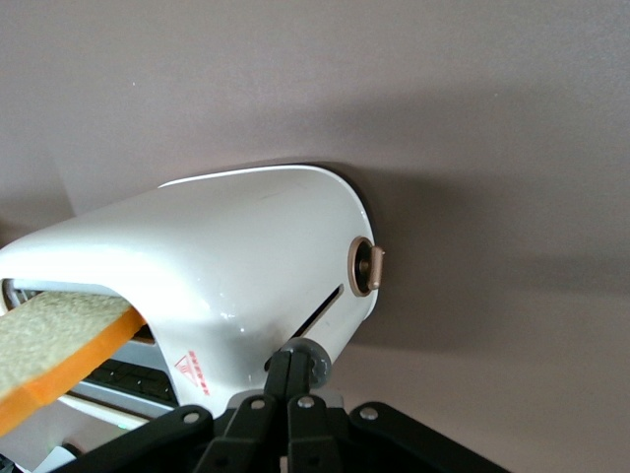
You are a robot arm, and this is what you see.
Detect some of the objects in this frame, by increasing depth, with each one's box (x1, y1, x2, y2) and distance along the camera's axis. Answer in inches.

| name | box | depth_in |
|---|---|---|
| white toaster | [0, 166, 382, 417] | 6.5 |
| yellow sponge | [0, 292, 145, 436] | 7.6 |

